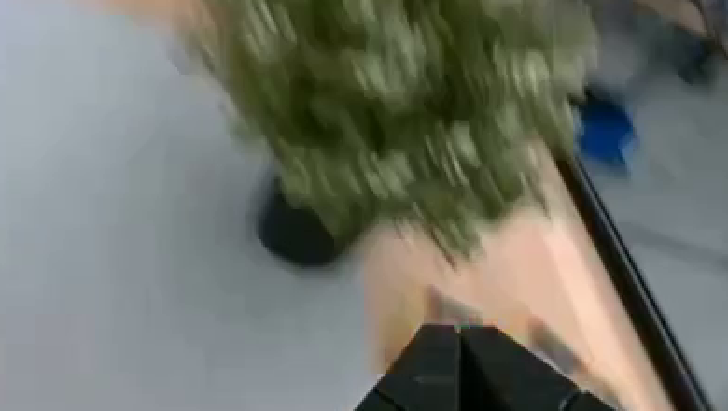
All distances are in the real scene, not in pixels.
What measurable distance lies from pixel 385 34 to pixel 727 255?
3227 millimetres

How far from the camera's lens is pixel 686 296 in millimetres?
2415

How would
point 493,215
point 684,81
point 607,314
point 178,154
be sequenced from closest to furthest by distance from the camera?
1. point 493,215
2. point 178,154
3. point 607,314
4. point 684,81

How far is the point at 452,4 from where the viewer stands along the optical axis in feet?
0.75

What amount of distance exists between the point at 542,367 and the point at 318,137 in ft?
0.58

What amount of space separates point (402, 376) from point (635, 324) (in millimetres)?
464

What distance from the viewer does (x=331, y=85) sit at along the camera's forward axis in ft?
0.79

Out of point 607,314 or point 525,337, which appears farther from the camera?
point 607,314

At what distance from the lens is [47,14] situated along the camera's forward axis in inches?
16.43

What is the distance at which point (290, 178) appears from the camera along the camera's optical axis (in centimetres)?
24.3

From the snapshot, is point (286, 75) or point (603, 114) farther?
point (603, 114)

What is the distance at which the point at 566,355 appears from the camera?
0.41m

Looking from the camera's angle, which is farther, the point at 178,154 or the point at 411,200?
the point at 178,154

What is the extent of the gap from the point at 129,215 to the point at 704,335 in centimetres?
247.9

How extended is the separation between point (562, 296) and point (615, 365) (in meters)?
0.06

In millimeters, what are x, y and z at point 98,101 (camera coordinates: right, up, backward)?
(-161, 63, -380)

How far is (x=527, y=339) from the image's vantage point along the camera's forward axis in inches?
15.89

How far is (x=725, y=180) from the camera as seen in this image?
142.17 inches

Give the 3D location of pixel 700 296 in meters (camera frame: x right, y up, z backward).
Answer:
(1.434, -0.384, -2.472)

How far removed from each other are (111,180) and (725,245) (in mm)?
3276

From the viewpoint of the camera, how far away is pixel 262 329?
31.6 centimetres

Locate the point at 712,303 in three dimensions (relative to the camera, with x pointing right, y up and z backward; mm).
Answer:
(1487, -417, -2475)

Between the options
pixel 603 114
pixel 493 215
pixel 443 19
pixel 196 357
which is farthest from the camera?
pixel 603 114
